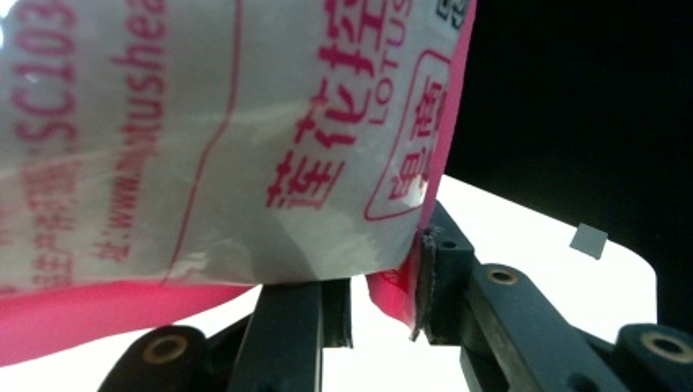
**how far the pink-edged bag @ x=213, y=147 from the spot at pixel x=321, y=239**
2.5 centimeters

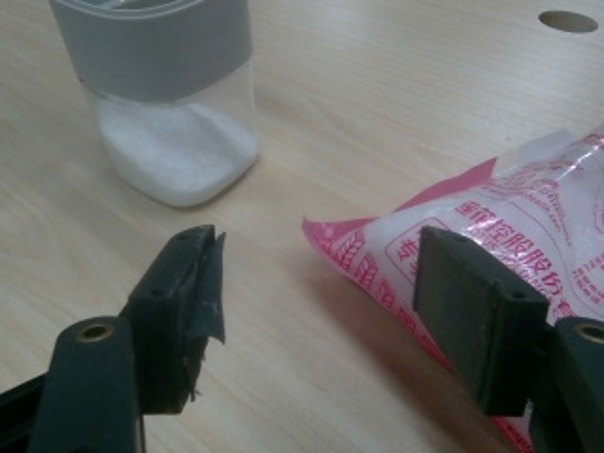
**how far the spot at pixel x=486, y=340 from the pink-and-white printed bag @ x=561, y=227**
10.4 centimeters

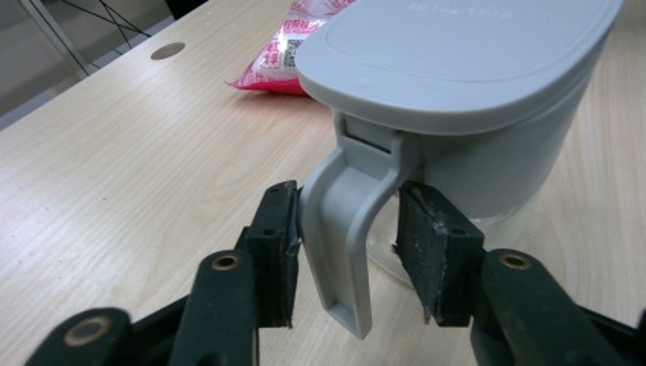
**how far the grey lid @ x=457, y=46 from the spot at pixel x=422, y=333**
12.0 centimeters

